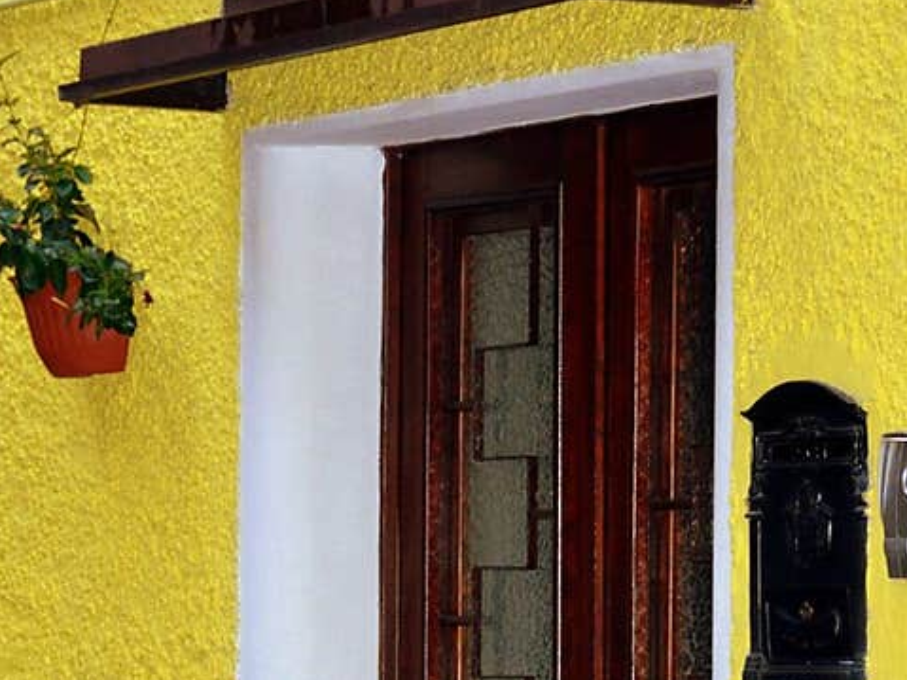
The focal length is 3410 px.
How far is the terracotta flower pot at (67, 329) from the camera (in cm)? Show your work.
Opposite edges: (70, 277), (105, 377)
Actual span ~ 19.0 cm
Span in the image = sqrt((105 - 70)**2 + (377 - 277)**2) = 106 px
Depth = focal length * actual span / span in the image = 3410 * 19.0 / 106 = 611.2 cm
